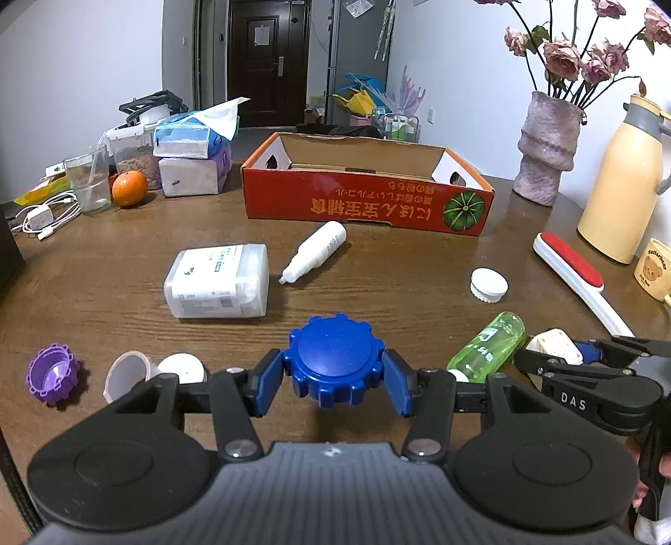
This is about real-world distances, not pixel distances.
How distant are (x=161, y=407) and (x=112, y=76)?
308.4cm

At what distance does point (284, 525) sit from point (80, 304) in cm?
34.0

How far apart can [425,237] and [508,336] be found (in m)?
0.204

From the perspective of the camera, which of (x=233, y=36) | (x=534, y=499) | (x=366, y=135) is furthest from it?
(x=233, y=36)

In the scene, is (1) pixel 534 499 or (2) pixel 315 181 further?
(2) pixel 315 181

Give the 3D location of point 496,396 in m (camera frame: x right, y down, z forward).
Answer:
(0.048, 0.035, 0.080)

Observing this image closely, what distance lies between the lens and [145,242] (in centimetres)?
35.1

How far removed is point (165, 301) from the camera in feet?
0.889

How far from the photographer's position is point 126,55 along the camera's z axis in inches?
66.27

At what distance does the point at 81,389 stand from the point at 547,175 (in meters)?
0.806

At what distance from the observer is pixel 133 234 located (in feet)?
1.202

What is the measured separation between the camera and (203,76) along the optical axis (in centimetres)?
300.3

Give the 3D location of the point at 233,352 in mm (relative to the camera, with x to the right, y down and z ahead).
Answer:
(-79, 57, 233)

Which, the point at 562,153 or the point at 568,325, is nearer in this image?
the point at 568,325

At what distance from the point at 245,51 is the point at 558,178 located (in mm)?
4622

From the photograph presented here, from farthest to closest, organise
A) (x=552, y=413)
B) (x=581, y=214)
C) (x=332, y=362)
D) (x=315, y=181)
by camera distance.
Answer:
1. (x=581, y=214)
2. (x=315, y=181)
3. (x=332, y=362)
4. (x=552, y=413)

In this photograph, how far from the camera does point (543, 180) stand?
53.8 cm

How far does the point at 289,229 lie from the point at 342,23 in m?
2.912

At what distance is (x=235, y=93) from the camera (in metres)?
3.885

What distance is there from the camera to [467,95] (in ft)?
4.125

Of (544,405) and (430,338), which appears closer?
(544,405)

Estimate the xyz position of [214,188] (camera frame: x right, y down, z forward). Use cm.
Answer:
(-19.1, -14.6, 46.0)

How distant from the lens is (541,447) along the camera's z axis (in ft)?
0.166
